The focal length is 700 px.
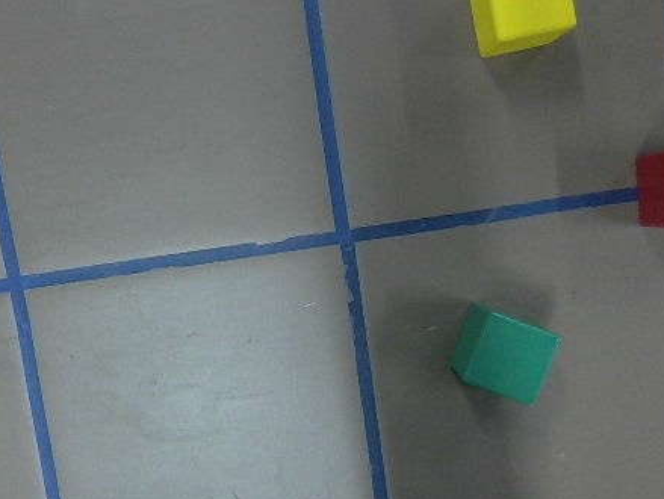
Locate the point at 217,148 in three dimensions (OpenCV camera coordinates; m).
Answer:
(-0.081, -0.070, 0.491)

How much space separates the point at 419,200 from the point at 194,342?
19.0 centimetres

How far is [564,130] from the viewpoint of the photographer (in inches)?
19.67

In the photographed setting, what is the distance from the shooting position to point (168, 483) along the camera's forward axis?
50.4cm

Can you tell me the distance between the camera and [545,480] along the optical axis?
514 mm

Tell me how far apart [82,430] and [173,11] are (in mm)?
306

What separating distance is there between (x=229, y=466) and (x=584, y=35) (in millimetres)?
393

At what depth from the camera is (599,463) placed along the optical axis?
51.4cm

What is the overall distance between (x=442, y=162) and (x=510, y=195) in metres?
0.05

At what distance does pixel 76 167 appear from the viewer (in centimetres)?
48.8

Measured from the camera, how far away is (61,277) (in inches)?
19.39

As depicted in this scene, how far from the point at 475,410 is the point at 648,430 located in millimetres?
125

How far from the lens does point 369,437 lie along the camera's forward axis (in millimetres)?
507

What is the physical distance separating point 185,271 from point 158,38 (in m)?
0.16

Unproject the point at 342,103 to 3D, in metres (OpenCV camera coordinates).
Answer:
(0.007, -0.101, 0.492)

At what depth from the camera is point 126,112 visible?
1.599 feet

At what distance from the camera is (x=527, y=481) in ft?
1.69

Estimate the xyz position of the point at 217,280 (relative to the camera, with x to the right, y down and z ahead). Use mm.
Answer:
(-82, 22, 497)
